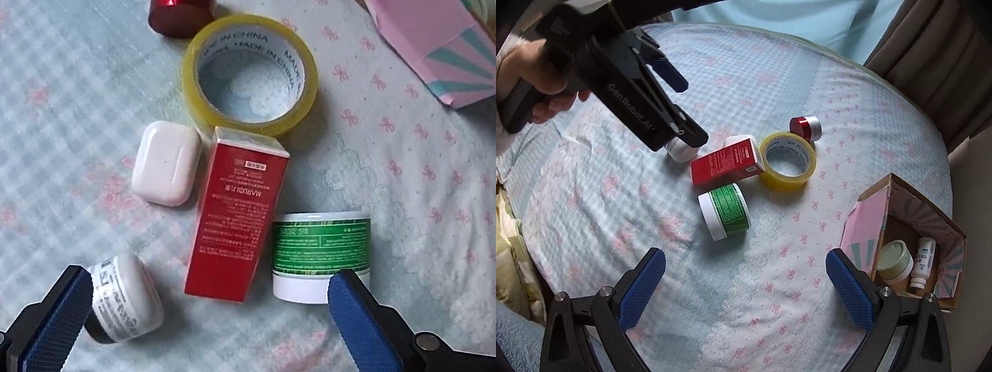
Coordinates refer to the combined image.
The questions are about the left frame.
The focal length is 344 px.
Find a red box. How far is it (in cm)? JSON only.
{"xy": [240, 219], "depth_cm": 20.1}
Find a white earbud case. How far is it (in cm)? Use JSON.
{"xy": [165, 163], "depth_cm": 24.4}
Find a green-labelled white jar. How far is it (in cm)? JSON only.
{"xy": [319, 258], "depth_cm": 20.3}
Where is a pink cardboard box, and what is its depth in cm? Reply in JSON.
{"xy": [416, 3], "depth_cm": 20.8}
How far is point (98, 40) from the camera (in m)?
0.27
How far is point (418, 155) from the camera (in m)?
0.27
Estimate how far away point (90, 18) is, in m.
0.27
